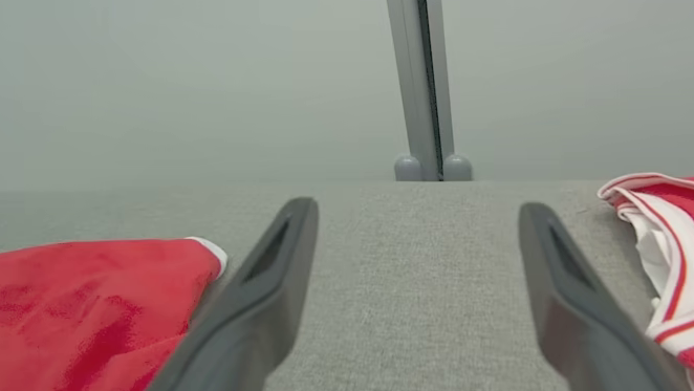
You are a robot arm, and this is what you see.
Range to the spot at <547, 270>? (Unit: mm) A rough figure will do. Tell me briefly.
83 millimeters.
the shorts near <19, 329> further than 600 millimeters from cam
no
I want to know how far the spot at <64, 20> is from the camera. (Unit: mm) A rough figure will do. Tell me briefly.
Close to 789 millimeters.
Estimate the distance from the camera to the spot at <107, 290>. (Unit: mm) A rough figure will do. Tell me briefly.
Its depth is about 267 millimeters.
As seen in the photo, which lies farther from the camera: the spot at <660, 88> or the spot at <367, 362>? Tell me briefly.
The spot at <660, 88> is further away.
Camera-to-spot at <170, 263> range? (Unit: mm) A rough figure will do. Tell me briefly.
The depth is 309 millimeters.
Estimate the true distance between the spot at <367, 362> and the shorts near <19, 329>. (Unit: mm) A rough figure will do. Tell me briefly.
Roughly 192 millimeters in a straight line.
